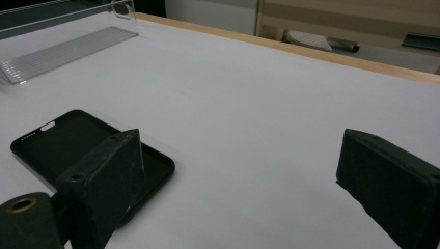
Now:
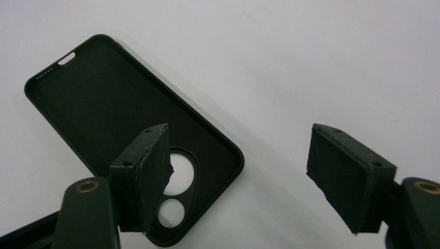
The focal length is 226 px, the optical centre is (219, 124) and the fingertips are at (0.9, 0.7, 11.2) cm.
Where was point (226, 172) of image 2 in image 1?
[160, 176]
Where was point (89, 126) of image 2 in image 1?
[60, 164]
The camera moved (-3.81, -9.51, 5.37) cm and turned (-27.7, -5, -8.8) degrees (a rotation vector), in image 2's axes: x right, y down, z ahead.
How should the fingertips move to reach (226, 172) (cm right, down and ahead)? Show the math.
Match in image 1: (160, 176)
Lens distortion: small
With the camera's turn undone = (160, 176) rotated by (27.7, 5, 8.8) degrees = (181, 57)
Parallax in y = 57 - 172 = -115 px
Pixels from centre = 57 - 124 = -67 px
Depth = (focal length * move down - pixels from centre * move ahead) / parallax = (226 * (-9.51) - (-67) * 5.37) / (-115) = (-2149.26 - (-359.79)) / (-115) = -1789.47 / (-115) = 15.6 cm
Right of the camera = (x - centre x) * depth / focal length = (226 - 219) * 15.6 / 226 = 0.5 cm
Down from the camera = (y - centre y) * depth / focal length = (172 - 124) * 15.6 / 226 = 3.3 cm
From the fingertips = (right, down, depth) - fingertips = (0.5, 3.3, 15.6) - (0.9, 0.7, 11.2) = (-0.4, 2.6, 4.4) cm
Would the fingertips close on that exact spot? no
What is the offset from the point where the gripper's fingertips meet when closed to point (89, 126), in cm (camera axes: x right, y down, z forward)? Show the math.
Match in image 1: (60, 164)
Lens distortion: small
With the camera's turn undone = (60, 164) rotated by (27.7, 5, 8.8) degrees = (84, 29)
Parallax in y = 29 - 126 = -97 px
Pixels from centre = 29 - 124 = -95 px
Depth = (focal length * move down - pixels from centre * move ahead) / parallax = (226 * (-9.51) - (-95) * 5.37) / (-97) = (-2149.26 - (-510.15)) / (-97) = -1639.11 / (-97) = 16.9 cm
Right of the camera = (x - centre x) * depth / focal length = (89 - 219) * 16.9 / 226 = -9.7 cm
Down from the camera = (y - centre y) * depth / focal length = (126 - 124) * 16.9 / 226 = 0.1 cm
From the fingertips = (right, down, depth) - fingertips = (-9.7, 0.1, 16.9) - (0.9, 0.7, 11.2) = (-10.6, -0.6, 5.7) cm
Would the fingertips close on that exact spot? no
